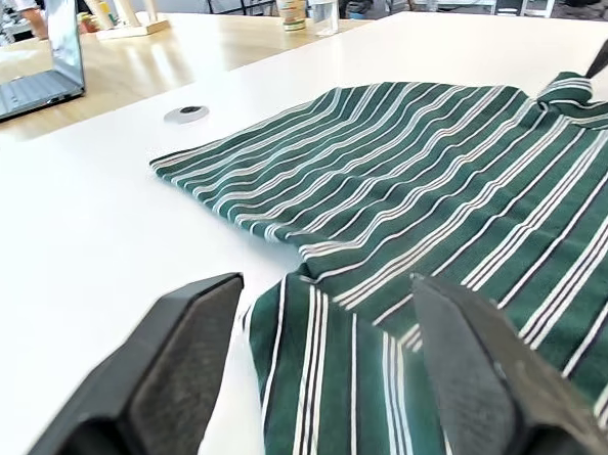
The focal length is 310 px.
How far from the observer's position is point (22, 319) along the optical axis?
0.190m

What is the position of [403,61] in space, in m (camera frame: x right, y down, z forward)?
(0.153, -0.252, 0.489)

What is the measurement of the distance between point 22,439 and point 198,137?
298 millimetres

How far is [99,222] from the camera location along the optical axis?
260 millimetres

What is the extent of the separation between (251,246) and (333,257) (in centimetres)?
6.4

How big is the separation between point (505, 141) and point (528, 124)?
0.128ft

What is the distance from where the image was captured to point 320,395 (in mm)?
130

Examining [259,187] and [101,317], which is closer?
[101,317]

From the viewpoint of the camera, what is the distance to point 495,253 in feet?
0.592

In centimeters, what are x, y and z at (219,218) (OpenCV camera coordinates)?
(-6.6, -0.7, 24.8)

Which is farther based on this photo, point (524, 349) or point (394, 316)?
point (394, 316)

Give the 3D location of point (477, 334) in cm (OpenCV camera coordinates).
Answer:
(3.5, 2.2, 6.0)

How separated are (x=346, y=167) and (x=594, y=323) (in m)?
0.198

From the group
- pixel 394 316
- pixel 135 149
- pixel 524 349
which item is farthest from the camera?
pixel 135 149

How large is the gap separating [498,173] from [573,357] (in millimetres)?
151

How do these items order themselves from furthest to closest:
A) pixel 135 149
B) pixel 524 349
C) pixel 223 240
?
pixel 135 149, pixel 223 240, pixel 524 349

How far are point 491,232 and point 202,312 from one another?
0.616 feet

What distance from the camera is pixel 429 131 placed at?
29.7 centimetres

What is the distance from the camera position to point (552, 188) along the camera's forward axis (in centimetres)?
21.8

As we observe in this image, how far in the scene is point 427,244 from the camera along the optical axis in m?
0.193

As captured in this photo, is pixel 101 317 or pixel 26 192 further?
pixel 26 192

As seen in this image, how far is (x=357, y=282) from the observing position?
0.573 feet

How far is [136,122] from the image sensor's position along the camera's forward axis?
0.408 m
